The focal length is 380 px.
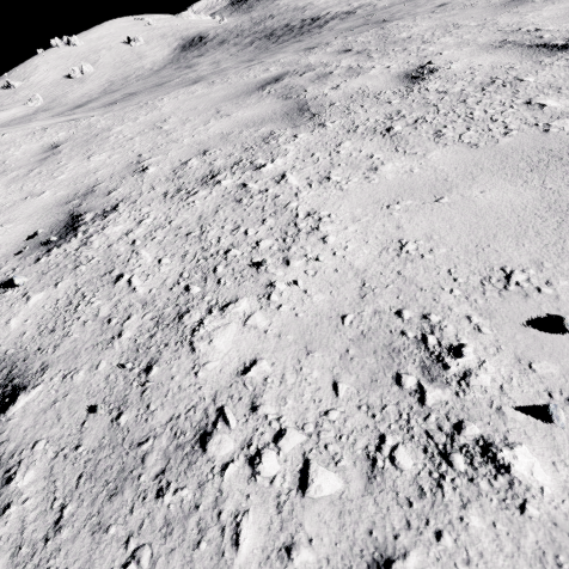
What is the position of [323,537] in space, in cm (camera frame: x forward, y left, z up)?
(85, -8, -52)

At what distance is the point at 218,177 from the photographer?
2.52 metres

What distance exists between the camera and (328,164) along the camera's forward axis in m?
2.34

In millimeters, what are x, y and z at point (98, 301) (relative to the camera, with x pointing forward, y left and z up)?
(1654, 835, -75)

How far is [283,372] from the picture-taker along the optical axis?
1.19m

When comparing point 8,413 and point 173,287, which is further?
point 173,287

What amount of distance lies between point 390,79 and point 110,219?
2.91 m

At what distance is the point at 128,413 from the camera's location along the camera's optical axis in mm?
1168

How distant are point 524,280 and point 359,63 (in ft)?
13.4

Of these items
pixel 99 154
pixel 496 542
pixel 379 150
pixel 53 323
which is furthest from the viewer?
pixel 99 154

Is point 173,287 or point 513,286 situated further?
point 173,287

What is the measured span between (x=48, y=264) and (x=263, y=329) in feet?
4.74

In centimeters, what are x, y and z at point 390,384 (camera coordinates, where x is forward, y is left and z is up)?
(110, -28, -27)

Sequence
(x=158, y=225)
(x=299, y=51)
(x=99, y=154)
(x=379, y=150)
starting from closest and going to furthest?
(x=158, y=225) → (x=379, y=150) → (x=99, y=154) → (x=299, y=51)

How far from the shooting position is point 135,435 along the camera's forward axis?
110cm

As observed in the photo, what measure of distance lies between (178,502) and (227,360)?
43cm

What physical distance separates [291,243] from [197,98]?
159 inches

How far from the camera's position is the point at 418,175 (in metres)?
2.01

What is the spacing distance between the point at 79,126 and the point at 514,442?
19.4ft

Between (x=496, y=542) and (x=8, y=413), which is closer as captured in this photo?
(x=496, y=542)

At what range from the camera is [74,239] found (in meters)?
2.20

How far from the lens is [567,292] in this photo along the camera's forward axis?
124 cm

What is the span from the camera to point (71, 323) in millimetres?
1572
